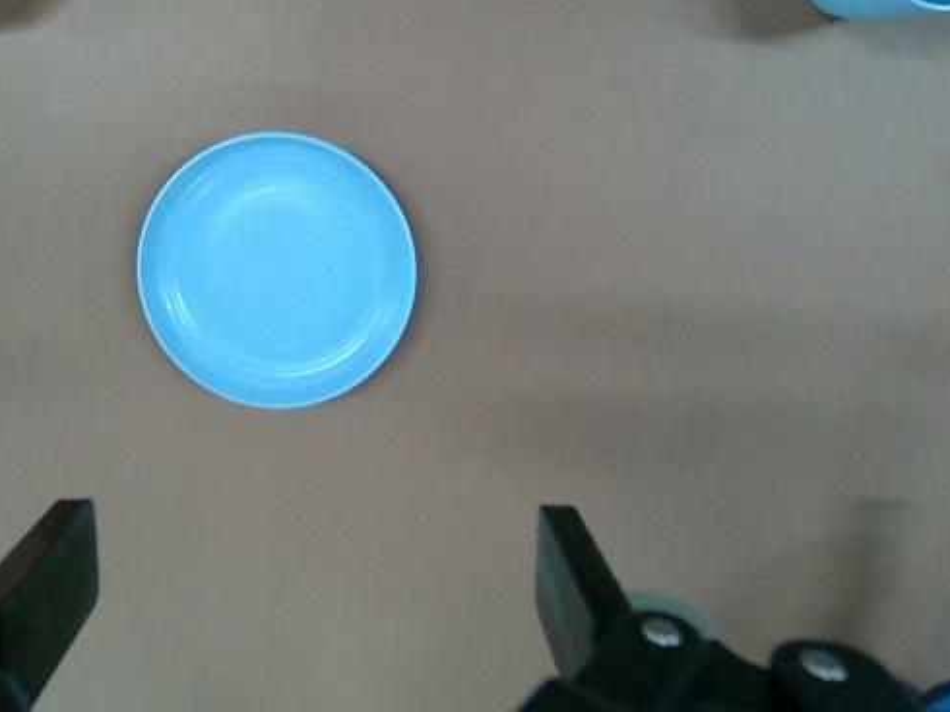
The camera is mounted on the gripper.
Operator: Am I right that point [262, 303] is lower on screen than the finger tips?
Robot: no
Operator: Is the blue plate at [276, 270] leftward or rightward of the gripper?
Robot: left
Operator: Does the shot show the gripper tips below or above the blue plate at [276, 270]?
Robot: below
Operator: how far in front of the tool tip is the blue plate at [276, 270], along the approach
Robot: 39.1 cm
